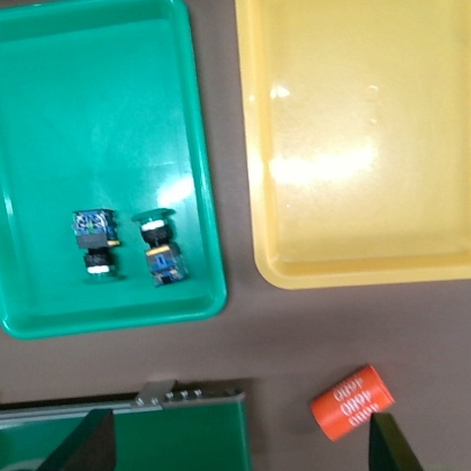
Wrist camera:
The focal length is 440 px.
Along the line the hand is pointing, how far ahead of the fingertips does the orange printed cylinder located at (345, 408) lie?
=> 28.4 cm
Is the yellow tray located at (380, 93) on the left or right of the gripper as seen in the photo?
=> right
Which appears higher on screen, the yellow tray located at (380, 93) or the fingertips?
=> the yellow tray located at (380, 93)
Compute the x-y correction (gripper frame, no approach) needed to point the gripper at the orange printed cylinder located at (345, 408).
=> 8.9 cm right, 12.7 cm down
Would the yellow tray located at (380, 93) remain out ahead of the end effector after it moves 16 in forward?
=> no
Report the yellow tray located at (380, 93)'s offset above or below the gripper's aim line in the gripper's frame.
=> 20.3 cm up
